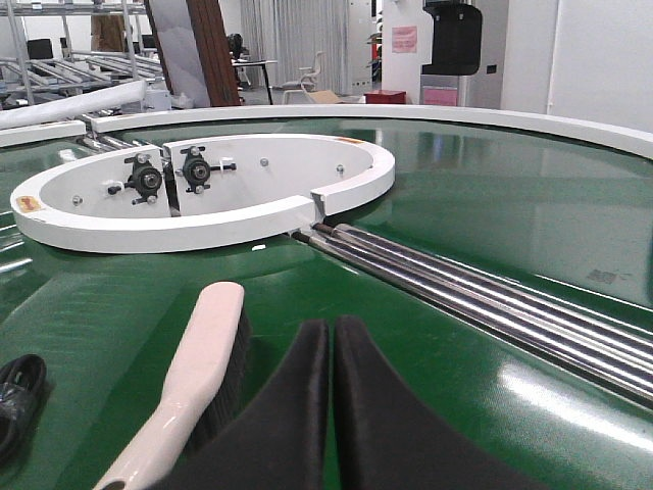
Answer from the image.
Can you measure point [196, 464] to point [323, 207]?
A. 25 in
B. 53 in
C. 12 in
Answer: A. 25 in
How far is point [386, 179] away from point [317, 431]?
A. 12 in
B. 30 in
C. 19 in
D. 8 in
Answer: B. 30 in
depth check: point [86, 109] vs point [317, 431], which is farther
A. point [86, 109]
B. point [317, 431]
Answer: A. point [86, 109]
i need the depth for point [481, 113]
A. 18 in
B. 57 in
C. 32 in
D. 101 in
Answer: B. 57 in
